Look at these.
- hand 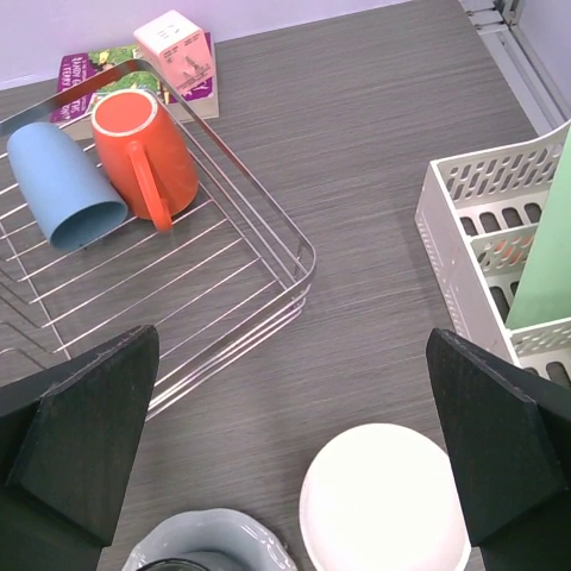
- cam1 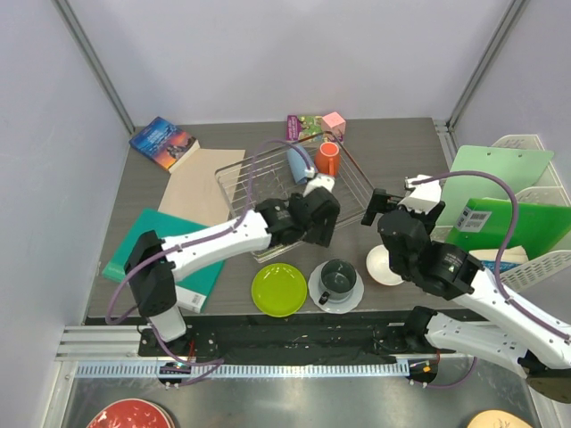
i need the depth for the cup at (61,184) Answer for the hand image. 0.404 m
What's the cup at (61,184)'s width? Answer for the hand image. 0.070 m
